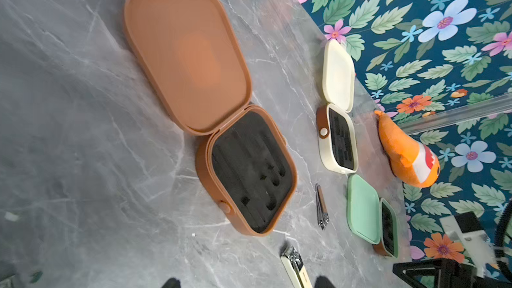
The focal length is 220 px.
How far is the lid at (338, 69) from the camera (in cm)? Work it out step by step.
True span ≈ 10.4 cm
Edges: (337, 105), (340, 45)
Span in pixels = √((340 − 337)² + (105 − 45)²) = 60 px
Depth = focal length × true span ÷ span in pixels = 220 × 10.4 ÷ 60 = 38.1 cm
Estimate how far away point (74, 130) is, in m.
0.138
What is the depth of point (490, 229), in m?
0.570
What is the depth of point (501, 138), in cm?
59.6
